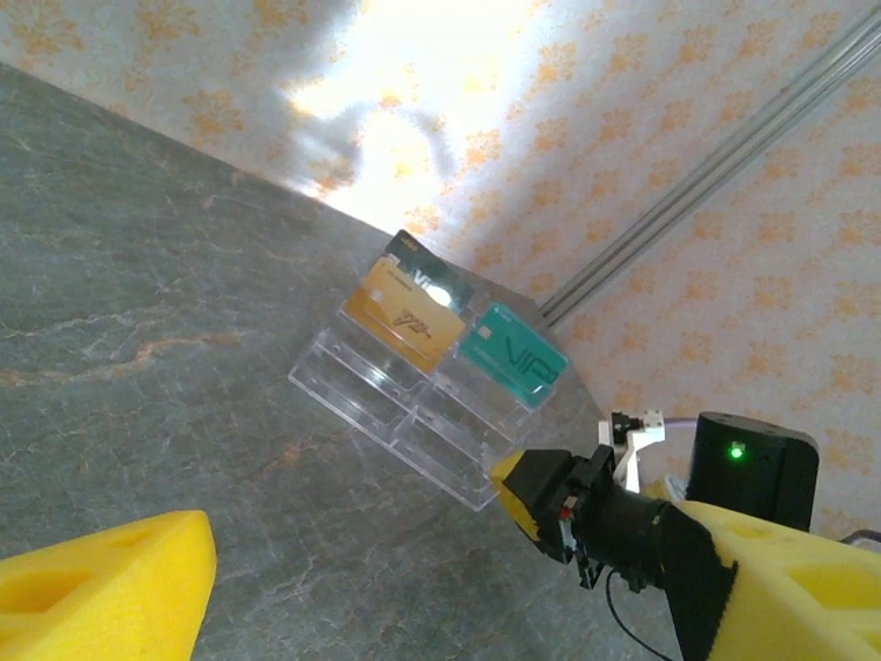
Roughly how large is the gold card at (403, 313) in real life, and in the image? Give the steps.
True span ~ 9.2 cm
Endpoints: (362, 281), (449, 349)
Span in pixels = sqrt((449 - 362)**2 + (349 - 281)**2) = 110 px
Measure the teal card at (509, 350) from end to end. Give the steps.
True span ~ 8.9 cm
Endpoints: (477, 325), (551, 385)
Span in pixels = sqrt((551 - 477)**2 + (385 - 325)**2) = 95 px
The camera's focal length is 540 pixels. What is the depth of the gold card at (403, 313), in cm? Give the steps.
Depth = focal length * true span / span in pixels = 540 * 9.2 / 110 = 45.2 cm
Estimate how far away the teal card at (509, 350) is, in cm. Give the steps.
Depth = focal length * true span / span in pixels = 540 * 8.9 / 95 = 50.6 cm
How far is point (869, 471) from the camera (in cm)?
61.9
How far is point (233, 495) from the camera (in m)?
0.32
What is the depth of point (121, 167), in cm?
44.1
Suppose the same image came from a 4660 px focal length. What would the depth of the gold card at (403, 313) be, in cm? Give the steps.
Depth = focal length * true span / span in pixels = 4660 * 9.2 / 110 = 389.7 cm
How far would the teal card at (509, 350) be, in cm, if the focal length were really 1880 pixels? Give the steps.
Depth = focal length * true span / span in pixels = 1880 * 8.9 / 95 = 176.1 cm
